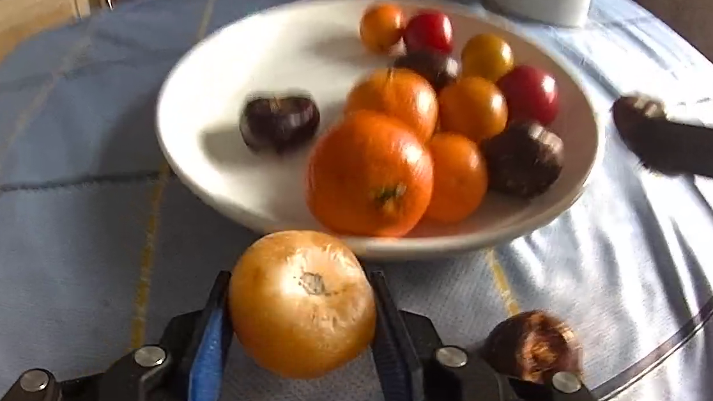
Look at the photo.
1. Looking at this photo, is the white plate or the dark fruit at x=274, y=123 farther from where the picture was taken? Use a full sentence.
Of the two, the white plate and the dark fruit at x=274, y=123, the farther is the white plate.
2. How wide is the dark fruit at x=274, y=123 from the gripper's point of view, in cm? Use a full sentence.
To fit around the dark fruit at x=274, y=123, the fingers should spread 4.2 cm.
